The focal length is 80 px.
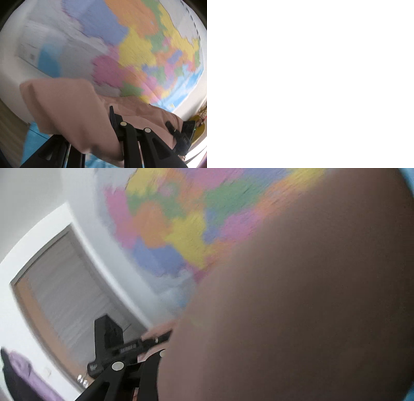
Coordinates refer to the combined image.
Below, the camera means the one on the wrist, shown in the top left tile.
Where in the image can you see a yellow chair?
[199,127]

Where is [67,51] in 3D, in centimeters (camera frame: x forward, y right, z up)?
(20.7, -11.3, 11.4)

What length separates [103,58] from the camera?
22.7cm

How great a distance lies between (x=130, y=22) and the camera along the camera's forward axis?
16.1 centimetres

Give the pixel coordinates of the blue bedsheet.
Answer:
(32,142)

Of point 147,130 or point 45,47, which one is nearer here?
point 147,130

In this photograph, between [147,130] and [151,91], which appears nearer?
[147,130]

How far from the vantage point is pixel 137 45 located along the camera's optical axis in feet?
0.661

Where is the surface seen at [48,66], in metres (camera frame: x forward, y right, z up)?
(0.228, -0.197, 0.078)

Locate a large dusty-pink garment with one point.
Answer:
(67, 110)

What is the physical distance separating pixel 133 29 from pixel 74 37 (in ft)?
0.578

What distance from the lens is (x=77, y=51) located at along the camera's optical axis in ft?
0.692

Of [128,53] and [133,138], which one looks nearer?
[133,138]

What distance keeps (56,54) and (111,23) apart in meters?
0.196

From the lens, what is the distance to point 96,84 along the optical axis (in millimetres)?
277

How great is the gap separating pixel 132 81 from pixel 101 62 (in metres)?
0.128

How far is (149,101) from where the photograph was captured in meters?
0.333

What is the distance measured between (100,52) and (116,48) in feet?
0.167

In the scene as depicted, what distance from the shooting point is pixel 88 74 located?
0.255 m

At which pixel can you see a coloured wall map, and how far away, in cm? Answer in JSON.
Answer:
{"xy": [149, 45], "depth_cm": 19.7}

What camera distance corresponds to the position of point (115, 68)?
245 mm
